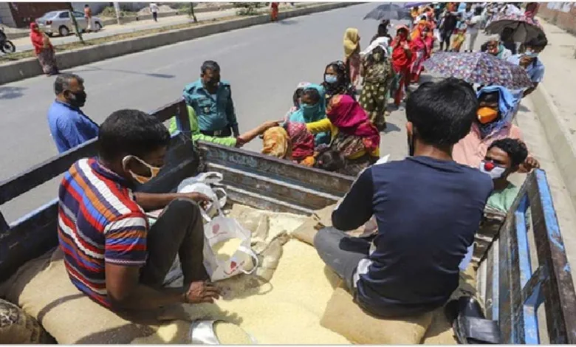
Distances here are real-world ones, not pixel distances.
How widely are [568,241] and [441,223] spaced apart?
3305 mm

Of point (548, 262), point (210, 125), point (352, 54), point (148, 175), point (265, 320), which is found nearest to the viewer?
point (548, 262)

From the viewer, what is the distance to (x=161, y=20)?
2361 cm

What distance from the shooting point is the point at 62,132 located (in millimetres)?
3105

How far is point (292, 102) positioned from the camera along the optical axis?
768 cm

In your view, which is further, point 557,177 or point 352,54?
point 352,54

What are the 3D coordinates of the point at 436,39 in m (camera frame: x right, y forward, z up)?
(4.81, 11.86, 4.36)

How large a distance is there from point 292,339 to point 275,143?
1628 millimetres

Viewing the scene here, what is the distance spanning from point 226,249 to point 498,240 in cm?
173

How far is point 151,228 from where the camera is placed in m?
1.88

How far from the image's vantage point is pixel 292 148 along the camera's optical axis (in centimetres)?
340

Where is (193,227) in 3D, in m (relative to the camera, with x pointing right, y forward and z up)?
(-0.53, 2.06, -0.31)

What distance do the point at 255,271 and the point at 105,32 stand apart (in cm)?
1982

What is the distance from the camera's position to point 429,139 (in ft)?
5.15

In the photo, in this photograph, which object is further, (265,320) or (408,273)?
(265,320)

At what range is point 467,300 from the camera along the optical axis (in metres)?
1.90

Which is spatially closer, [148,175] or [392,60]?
[148,175]

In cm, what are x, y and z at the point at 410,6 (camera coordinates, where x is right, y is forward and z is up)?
(379, 1124, 515)

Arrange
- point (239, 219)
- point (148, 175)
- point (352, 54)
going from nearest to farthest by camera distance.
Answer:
1. point (148, 175)
2. point (239, 219)
3. point (352, 54)

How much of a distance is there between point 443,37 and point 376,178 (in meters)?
12.9

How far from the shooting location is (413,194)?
1.52 meters

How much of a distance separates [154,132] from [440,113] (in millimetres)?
1241

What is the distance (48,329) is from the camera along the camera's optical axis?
1728 mm
